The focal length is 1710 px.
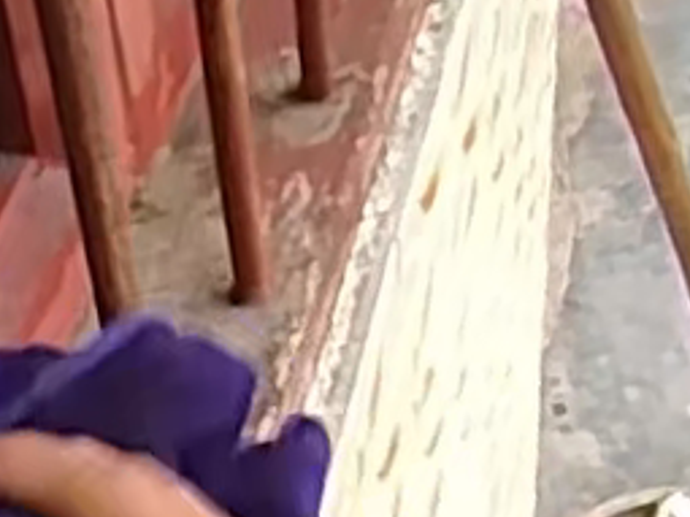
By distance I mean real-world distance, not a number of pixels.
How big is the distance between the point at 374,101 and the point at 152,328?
0.865 ft

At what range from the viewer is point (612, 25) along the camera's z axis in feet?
4.670

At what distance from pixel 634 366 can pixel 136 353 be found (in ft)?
5.867

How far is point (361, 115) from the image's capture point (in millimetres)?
651

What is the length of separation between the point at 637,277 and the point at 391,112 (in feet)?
5.541

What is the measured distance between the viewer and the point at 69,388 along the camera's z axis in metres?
0.410

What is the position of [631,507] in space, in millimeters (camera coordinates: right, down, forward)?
(285, 247, 1688)

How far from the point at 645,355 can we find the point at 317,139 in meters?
1.583

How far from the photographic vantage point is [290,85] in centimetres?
66.3

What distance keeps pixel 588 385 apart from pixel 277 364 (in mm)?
1613

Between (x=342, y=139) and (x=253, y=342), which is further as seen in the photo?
(x=342, y=139)

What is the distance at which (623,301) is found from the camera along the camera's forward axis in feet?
7.486

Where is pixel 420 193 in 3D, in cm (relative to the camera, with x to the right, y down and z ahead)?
(3.0, -2.6, 68.4)

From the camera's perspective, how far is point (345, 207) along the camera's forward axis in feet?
2.017

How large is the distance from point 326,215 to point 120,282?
7.91 inches

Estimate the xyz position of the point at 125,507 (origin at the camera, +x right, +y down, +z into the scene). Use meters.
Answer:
(-0.045, 0.051, 0.349)

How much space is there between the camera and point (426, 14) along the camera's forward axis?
73.8 centimetres

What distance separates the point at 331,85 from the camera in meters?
0.660

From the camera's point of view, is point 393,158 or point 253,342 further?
point 393,158

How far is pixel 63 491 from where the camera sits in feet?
1.146
